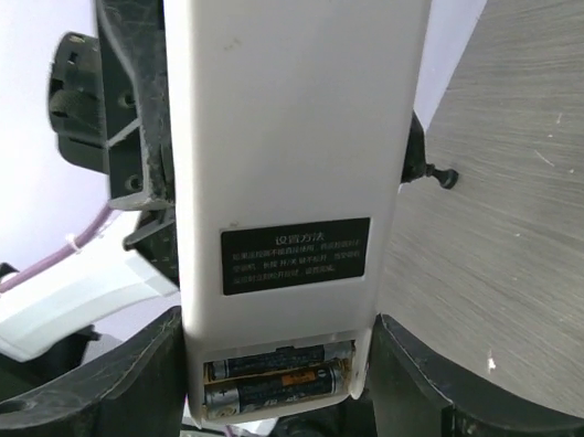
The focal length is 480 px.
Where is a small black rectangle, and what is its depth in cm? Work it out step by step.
Pixel: (306, 253)
Opposite edges: (222, 263), (365, 249)
Size in the image = sqrt((365 - 222)**2 + (263 - 249)**2) = 144 px
Actual size ~ 3.5 cm
Depth = focal length * actual size / size in the image = 480 * 3.5 / 144 = 11.7 cm
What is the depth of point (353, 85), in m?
0.100
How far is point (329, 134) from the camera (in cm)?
10.3
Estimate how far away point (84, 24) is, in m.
0.641
